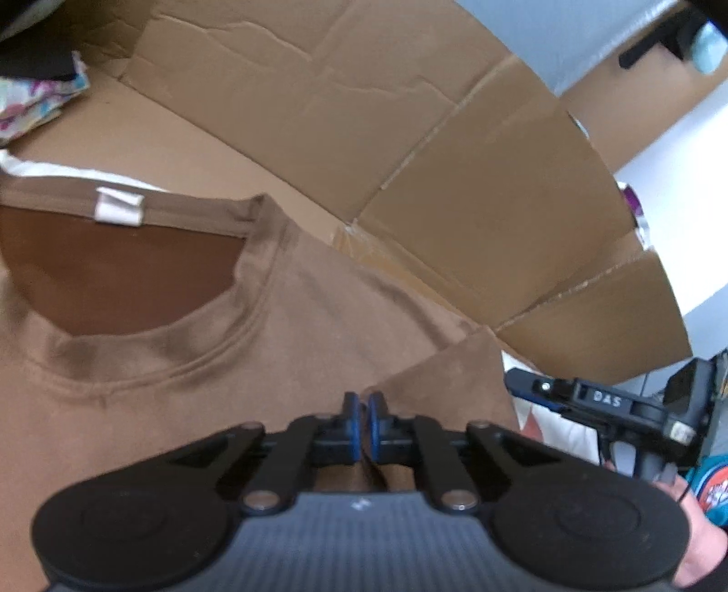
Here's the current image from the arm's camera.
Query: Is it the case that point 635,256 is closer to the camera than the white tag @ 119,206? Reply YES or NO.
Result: NO
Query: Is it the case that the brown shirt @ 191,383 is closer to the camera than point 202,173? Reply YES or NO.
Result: YES
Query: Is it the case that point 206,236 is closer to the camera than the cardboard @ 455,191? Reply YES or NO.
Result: YES
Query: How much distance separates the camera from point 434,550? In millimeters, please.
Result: 44 mm
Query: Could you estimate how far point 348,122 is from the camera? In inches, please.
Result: 9.6 in
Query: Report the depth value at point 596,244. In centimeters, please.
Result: 26.2 cm
